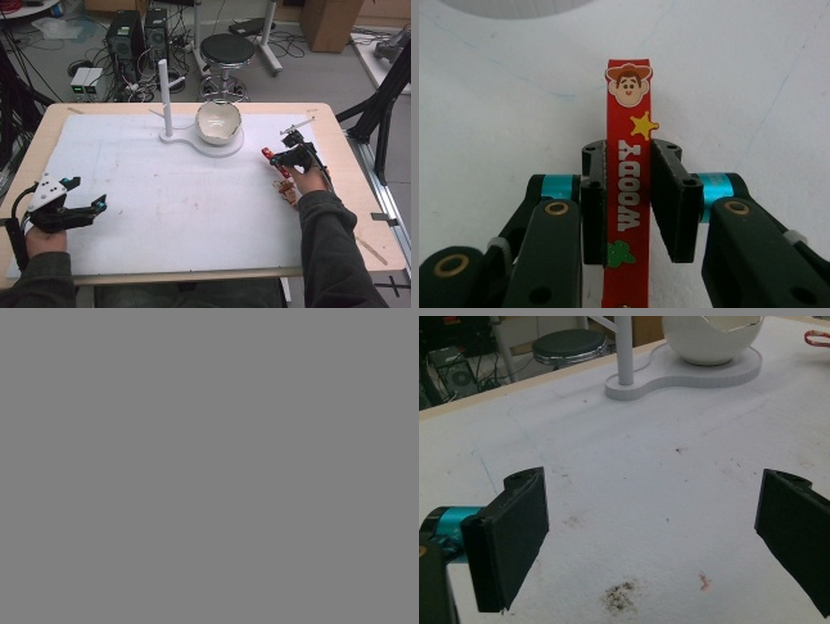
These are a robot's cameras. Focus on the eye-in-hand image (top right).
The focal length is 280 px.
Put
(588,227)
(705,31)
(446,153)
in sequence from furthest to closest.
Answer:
(705,31) → (446,153) → (588,227)

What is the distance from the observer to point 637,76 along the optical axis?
97 millimetres

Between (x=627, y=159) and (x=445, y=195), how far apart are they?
0.09m

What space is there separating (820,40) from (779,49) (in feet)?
0.07

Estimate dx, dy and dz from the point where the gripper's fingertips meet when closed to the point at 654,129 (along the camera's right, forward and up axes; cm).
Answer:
(1.6, 2.4, 1.8)

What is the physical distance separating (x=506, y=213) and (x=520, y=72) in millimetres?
74

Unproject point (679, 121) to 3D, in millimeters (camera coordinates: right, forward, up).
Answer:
(26, 139, 16)

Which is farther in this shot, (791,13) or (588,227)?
(791,13)

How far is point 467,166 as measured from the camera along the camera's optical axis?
0.422 feet

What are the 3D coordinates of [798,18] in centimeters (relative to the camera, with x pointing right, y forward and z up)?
(9.3, 15.9, 7.3)

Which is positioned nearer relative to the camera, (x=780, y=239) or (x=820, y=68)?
(x=780, y=239)

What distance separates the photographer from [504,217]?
0.402ft

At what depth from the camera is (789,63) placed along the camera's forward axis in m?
0.15

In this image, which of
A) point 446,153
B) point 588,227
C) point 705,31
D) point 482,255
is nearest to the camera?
point 482,255

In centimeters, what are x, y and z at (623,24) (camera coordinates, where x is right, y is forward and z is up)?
(-0.1, 15.5, 7.2)

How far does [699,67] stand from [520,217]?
0.12 meters

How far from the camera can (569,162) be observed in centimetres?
13.1

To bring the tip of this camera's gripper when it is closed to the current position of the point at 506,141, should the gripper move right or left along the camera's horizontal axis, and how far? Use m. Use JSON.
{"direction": "left", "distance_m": 0.057}

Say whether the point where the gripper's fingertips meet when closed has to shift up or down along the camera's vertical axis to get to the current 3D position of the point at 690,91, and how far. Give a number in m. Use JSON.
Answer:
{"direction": "up", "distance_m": 0.038}

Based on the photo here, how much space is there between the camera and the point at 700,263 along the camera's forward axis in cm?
12.0

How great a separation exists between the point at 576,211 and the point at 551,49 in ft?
0.36

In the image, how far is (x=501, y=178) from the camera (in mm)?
127

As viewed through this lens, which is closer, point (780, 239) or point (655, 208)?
point (780, 239)

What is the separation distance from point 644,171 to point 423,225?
0.345ft

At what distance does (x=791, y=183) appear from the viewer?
0.13 metres

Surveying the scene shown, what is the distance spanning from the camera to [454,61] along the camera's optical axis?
0.477 ft

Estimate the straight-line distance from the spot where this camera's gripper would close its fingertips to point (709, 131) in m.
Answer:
0.05
